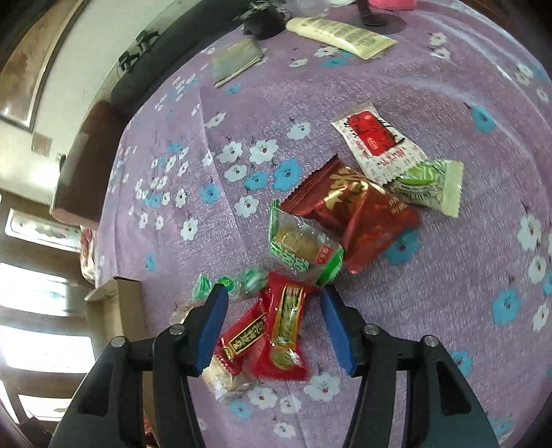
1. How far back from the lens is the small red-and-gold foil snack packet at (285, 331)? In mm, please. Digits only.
107
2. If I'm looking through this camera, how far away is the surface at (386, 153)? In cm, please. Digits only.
11
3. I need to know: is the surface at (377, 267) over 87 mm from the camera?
Yes.
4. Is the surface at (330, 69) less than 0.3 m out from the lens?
Yes.
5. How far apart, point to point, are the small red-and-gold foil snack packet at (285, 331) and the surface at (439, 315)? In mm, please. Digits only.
90
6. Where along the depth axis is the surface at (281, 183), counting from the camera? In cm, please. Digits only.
15
